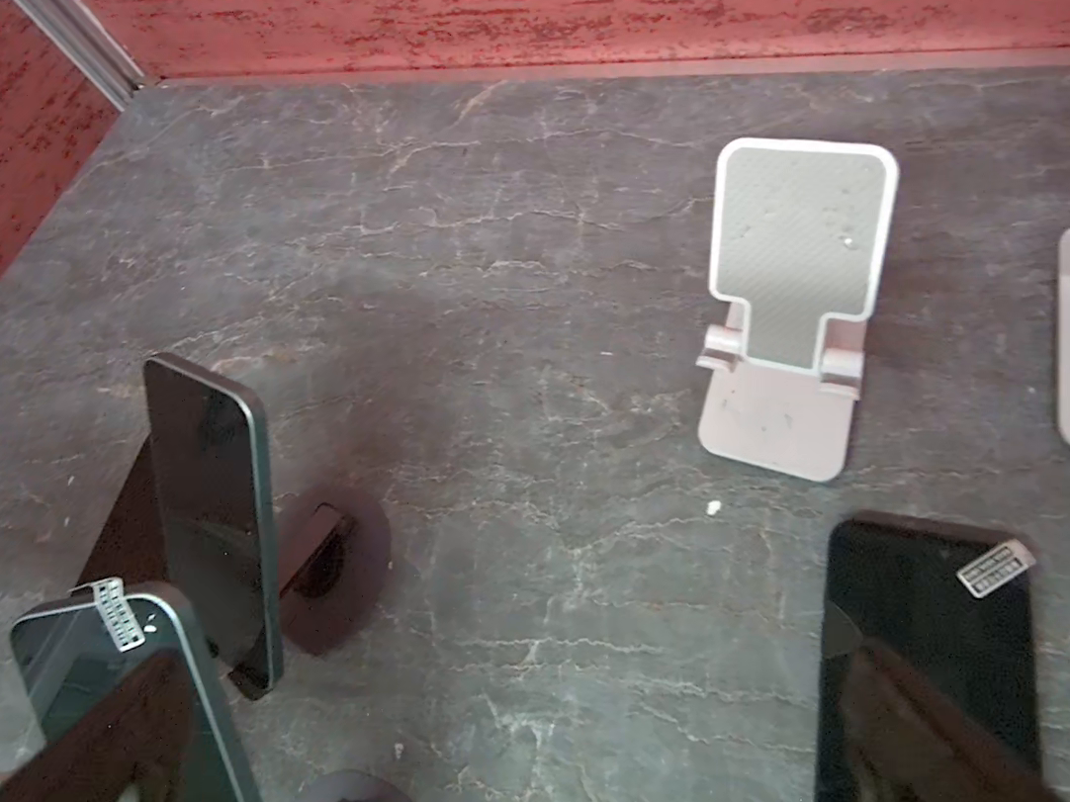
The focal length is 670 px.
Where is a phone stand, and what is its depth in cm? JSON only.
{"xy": [805, 195], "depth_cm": 26.7}
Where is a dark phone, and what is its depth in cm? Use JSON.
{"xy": [205, 413], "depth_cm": 27.6}
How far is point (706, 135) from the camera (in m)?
0.439
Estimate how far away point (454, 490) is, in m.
0.370
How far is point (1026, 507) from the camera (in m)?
0.281
